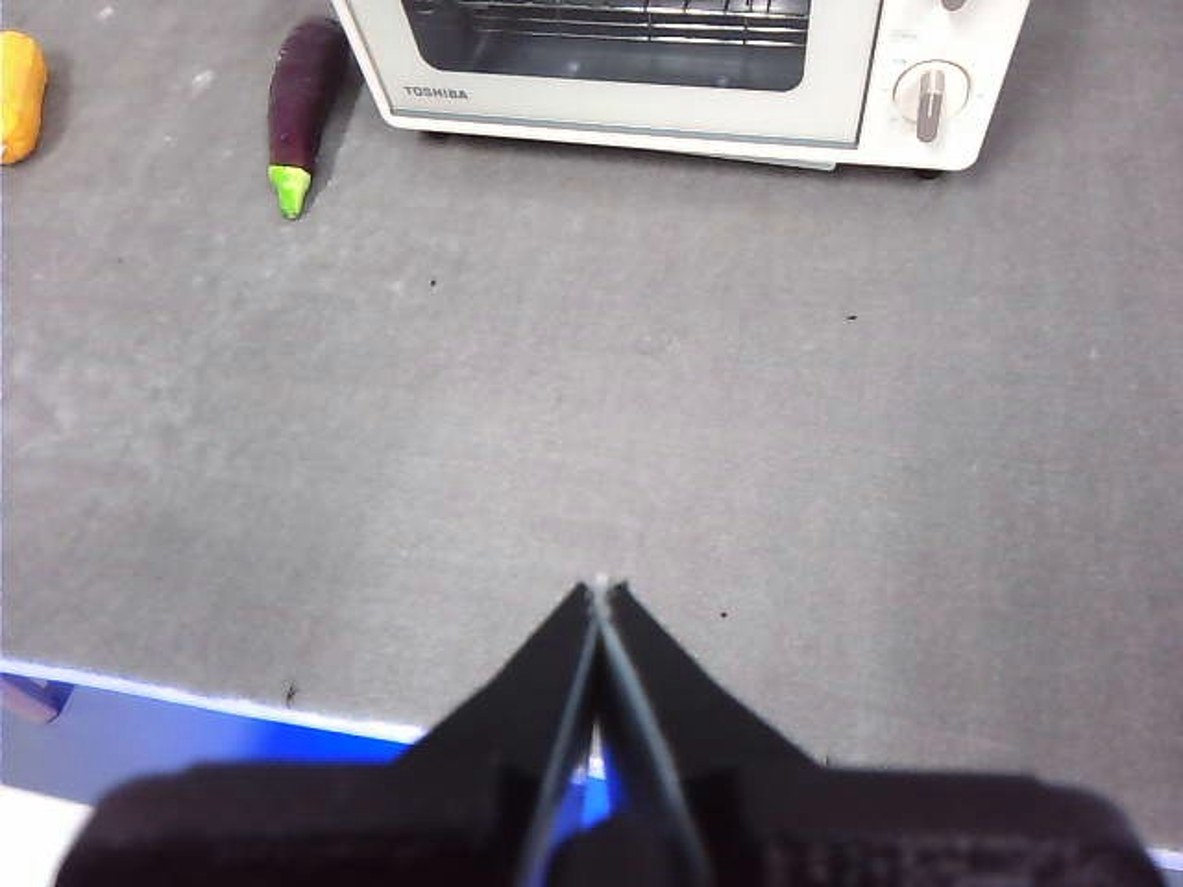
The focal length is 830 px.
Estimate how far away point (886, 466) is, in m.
0.419
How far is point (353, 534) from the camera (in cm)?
43.1
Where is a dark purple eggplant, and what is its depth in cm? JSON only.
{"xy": [315, 54], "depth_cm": 57.1}
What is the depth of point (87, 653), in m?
0.414
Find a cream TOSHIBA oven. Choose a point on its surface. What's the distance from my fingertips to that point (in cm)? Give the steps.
Where the fingertips would meet: at (605, 601), depth ≈ 13.4 cm
Cream TOSHIBA oven: at (819, 84), depth ≈ 44.5 cm
Forward = object depth - fingertip depth = 44.5 - 13.4 = 31.1 cm
Right of the fingertips ≈ 11.3 cm
Down from the fingertips ≈ -21.6 cm
Straight-line distance = sqrt(forward^2 + right^2 + down^2) = sqrt(31.1^2 + 11.3^2 + (-21.6)^2) = 39.5 cm
